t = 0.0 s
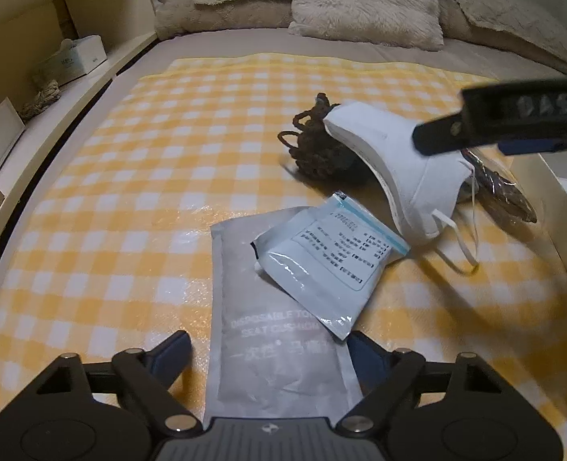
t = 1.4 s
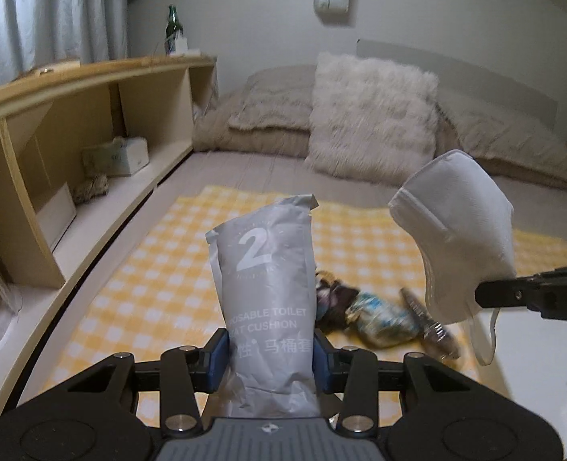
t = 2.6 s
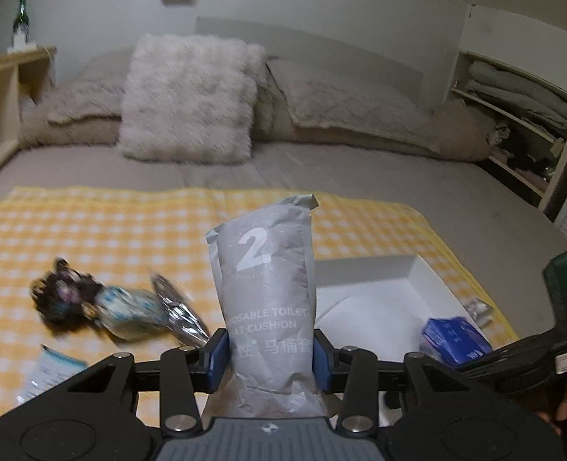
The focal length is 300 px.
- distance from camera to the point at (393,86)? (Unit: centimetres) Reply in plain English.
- Around 135.2cm.
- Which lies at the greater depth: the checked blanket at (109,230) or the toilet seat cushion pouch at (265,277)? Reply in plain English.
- The checked blanket is the more distant one.
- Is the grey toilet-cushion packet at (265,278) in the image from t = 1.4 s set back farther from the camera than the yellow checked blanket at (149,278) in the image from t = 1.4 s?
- no
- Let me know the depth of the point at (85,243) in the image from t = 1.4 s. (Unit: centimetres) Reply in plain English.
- The camera is 41.9cm from the point at (85,243) in the image from t = 1.4 s.
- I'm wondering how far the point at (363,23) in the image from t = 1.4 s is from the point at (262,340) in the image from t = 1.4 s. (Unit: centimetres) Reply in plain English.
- That's roughly 126.4cm.
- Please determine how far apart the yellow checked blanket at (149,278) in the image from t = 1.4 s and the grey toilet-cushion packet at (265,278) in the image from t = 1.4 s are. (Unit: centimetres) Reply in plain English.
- Around 30.9cm, point to point.
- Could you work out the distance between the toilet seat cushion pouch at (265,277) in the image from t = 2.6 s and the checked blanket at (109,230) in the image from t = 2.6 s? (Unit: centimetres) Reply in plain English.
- Around 42.0cm.
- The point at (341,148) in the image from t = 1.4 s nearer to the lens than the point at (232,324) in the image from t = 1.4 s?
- no
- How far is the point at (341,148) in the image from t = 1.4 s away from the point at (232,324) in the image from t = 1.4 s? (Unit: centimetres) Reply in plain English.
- About 68.6cm.
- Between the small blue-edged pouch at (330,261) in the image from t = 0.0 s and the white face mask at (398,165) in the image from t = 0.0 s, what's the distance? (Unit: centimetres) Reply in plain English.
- Roughly 8.6cm.
